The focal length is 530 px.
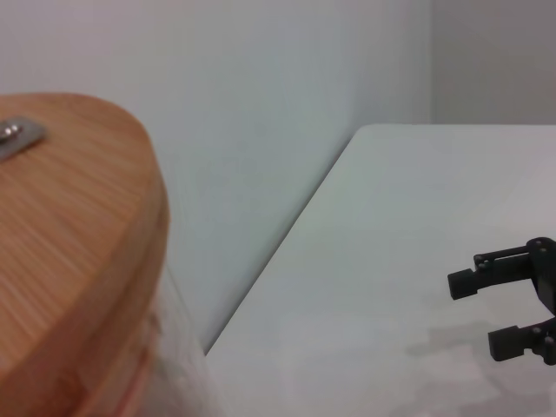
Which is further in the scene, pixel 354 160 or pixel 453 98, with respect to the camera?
pixel 453 98

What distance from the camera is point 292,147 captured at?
0.584 metres

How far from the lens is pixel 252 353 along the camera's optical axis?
17.37 inches

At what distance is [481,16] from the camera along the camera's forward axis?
0.948 metres

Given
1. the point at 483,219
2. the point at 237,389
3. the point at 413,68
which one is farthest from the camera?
the point at 413,68

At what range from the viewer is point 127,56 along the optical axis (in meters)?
0.348

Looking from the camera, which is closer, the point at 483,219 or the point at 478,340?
the point at 478,340

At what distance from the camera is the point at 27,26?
0.926 ft

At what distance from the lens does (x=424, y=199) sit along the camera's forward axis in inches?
23.11

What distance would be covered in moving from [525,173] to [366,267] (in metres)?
0.235

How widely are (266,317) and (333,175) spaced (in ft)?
0.803

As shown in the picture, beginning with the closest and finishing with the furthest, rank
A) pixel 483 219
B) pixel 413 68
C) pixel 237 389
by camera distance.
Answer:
pixel 237 389 → pixel 483 219 → pixel 413 68

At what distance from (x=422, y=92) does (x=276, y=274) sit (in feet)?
2.112

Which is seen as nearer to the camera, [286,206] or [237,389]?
[237,389]

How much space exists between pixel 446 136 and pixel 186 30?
0.422m

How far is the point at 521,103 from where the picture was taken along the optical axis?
3.286ft

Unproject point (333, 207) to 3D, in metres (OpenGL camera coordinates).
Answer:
(0.070, 0.004, -0.602)

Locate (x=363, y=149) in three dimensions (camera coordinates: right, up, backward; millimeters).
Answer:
(122, 81, -704)

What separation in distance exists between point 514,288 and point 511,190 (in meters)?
0.156

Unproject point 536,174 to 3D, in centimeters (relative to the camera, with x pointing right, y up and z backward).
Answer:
(29.4, 4.1, -59.5)

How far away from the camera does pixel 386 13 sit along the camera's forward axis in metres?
0.790

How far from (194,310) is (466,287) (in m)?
0.227

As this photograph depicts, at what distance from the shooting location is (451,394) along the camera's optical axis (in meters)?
0.382
